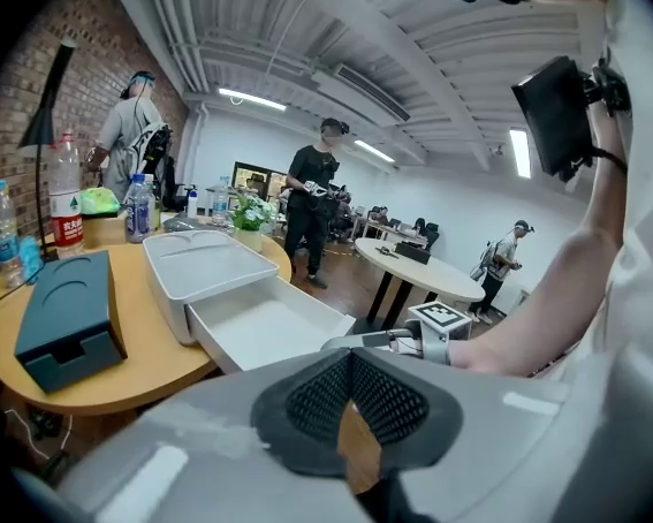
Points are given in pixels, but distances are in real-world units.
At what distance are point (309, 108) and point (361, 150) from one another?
1575 millimetres

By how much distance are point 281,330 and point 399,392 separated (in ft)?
0.824

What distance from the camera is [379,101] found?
6.082 feet

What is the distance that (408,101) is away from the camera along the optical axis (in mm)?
1961

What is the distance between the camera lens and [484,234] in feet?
8.070

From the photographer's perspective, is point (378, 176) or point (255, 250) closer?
point (255, 250)

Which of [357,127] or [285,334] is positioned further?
[357,127]

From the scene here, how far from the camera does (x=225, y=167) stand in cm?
335.4

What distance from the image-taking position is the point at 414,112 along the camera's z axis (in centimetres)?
214.9

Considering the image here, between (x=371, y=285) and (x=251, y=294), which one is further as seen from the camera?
(x=371, y=285)

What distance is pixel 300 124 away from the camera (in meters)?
3.273

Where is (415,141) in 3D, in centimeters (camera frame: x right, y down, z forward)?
(188.9, -265.0, 305.7)

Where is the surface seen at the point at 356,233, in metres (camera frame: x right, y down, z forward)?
(0.726, -0.690, 4.160)

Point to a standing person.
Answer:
(313, 209)

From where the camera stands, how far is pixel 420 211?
11.856 ft

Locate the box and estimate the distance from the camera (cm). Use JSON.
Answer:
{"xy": [207, 265], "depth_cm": 27.8}

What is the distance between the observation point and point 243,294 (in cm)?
33.2

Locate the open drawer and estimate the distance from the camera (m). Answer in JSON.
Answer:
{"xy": [264, 330], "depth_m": 0.272}

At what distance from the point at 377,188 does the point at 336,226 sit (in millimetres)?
2042

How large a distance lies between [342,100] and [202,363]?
327.7 centimetres
